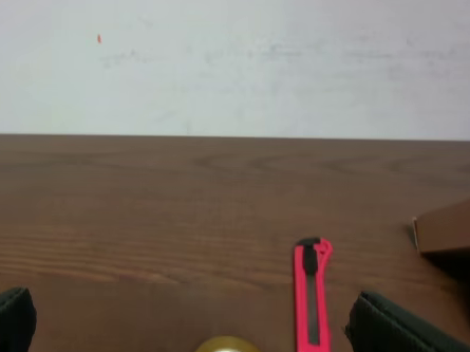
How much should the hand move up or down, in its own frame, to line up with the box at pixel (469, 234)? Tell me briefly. Move the gripper 3.4 inches down.
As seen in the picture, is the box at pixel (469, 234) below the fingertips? No.
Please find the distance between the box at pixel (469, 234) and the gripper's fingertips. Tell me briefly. roughly 11.7 inches
